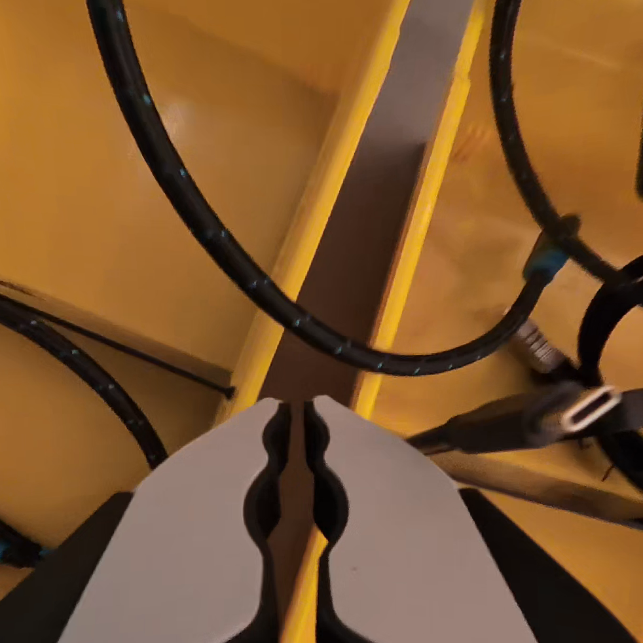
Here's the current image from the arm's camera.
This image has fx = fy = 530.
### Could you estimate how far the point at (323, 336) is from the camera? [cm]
13.4

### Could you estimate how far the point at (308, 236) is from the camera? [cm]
16.7

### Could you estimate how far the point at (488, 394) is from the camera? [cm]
25.7

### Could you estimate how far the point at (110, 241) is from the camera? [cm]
25.1

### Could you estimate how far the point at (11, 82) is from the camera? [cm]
25.2

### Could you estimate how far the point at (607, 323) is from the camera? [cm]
21.8

